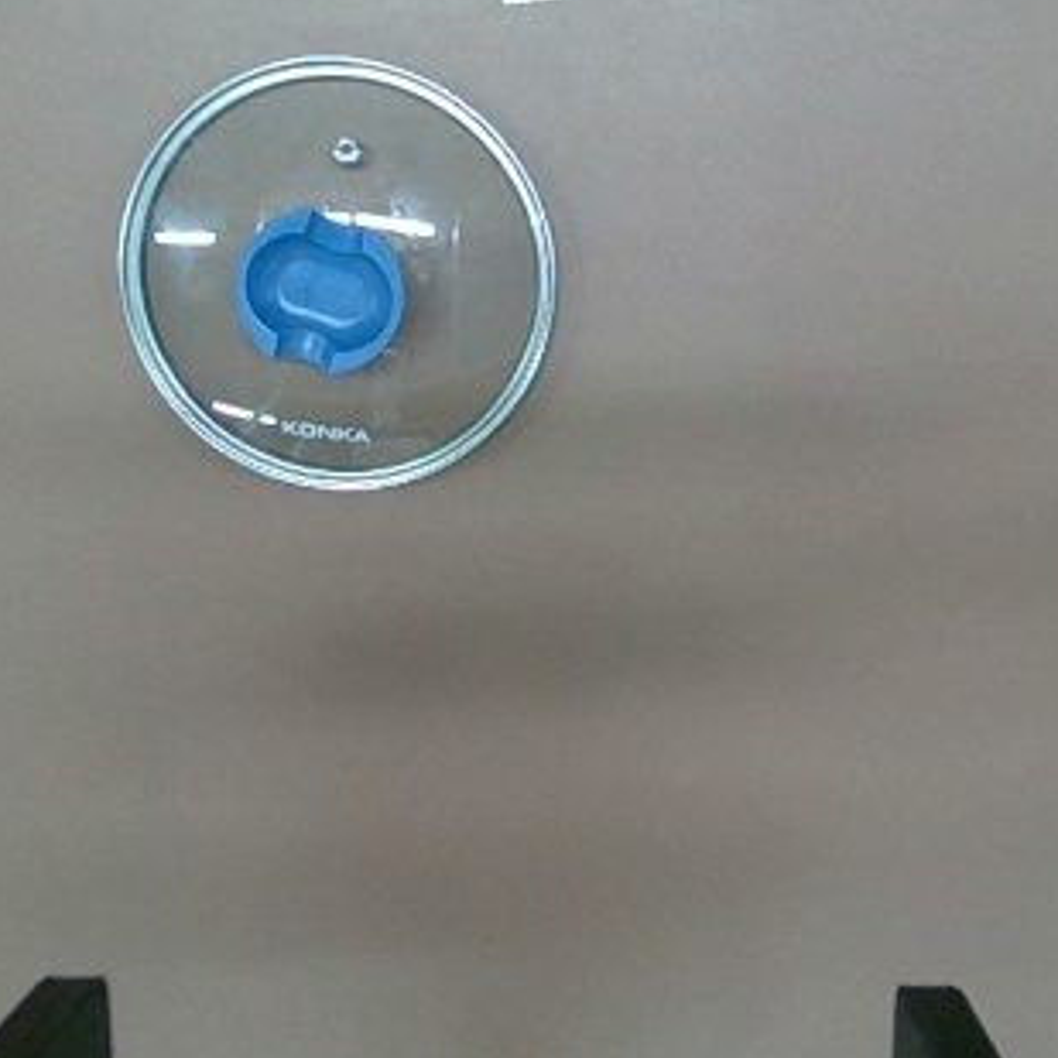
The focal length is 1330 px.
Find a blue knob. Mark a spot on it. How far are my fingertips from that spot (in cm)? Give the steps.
Where the fingertips would meet: at (509, 1009), depth: about 16.4 cm
Blue knob: at (320, 285), depth: about 49.7 cm
Ahead = object depth - fingertip depth = 49.7 - 16.4 = 33.3 cm
Right of the fingertips: about -9.2 cm
Down from the fingertips: about -14.5 cm
Straight-line distance = sqrt(ahead^2 + right^2 + down^2) = sqrt(33.3^2 + (-9.2)^2 + (-14.5)^2) = 37.5 cm
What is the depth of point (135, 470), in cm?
54.9
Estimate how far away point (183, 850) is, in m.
0.600
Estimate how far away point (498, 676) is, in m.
0.583
